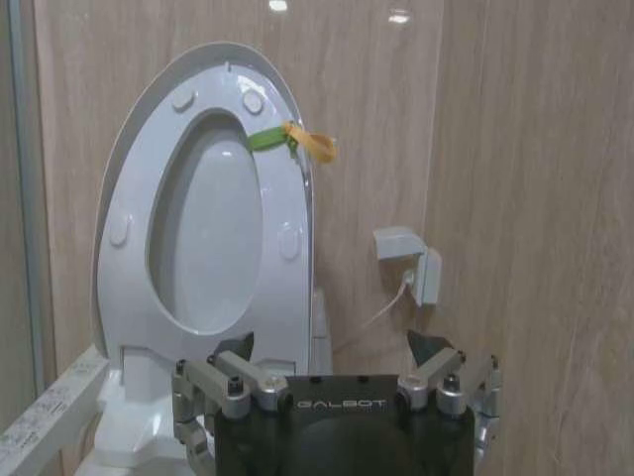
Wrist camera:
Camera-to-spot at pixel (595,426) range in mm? Approximately 350 millimetres
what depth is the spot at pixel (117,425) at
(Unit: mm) Approximately 568 millimetres
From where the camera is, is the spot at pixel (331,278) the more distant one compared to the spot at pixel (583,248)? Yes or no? Yes
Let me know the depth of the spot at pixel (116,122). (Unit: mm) Approximately 872 millimetres
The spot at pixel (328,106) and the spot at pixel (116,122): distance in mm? Approximately 587 millimetres
